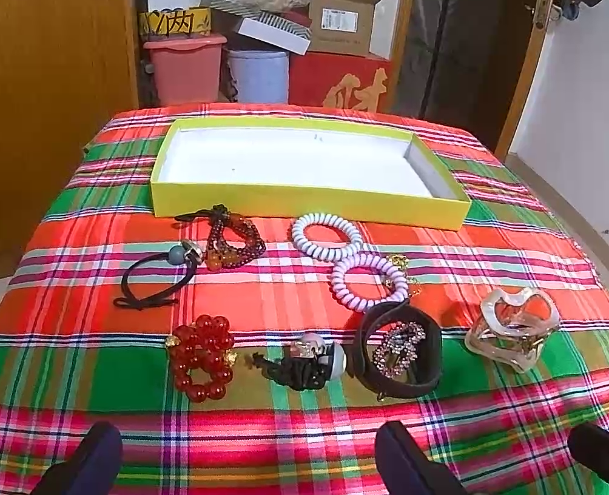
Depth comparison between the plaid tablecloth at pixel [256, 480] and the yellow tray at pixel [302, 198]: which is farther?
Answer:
The yellow tray.
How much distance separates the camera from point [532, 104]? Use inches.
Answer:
73.0 in.
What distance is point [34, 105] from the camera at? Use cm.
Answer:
61.5 cm.
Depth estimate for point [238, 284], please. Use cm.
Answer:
24.7 cm.
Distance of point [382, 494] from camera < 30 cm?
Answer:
Yep.
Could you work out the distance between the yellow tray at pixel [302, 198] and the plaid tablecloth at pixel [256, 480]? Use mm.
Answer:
212 mm.
